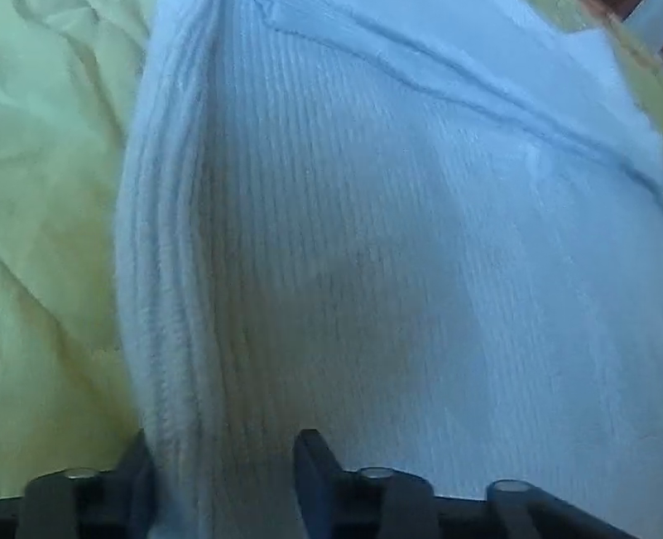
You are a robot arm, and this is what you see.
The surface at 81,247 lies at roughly 17.8 centimetres from the camera.
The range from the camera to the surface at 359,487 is 10.5 centimetres.
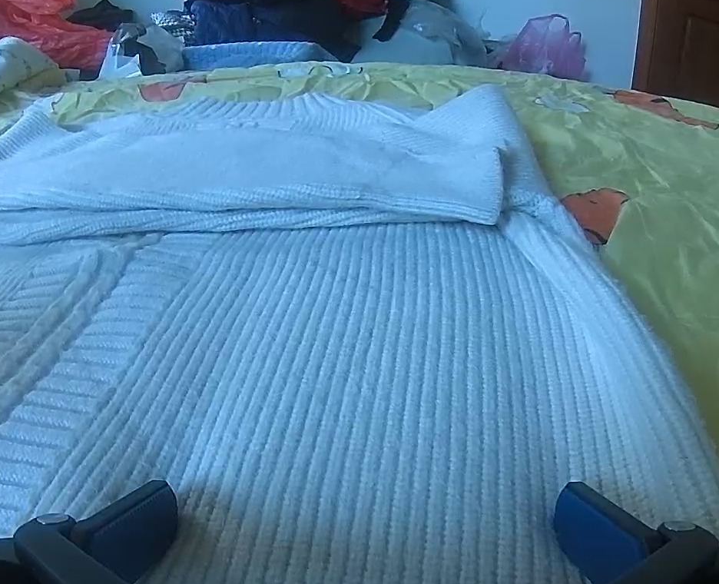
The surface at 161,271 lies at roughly 24.0 centimetres from the camera.
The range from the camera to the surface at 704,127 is 51.9 centimetres.
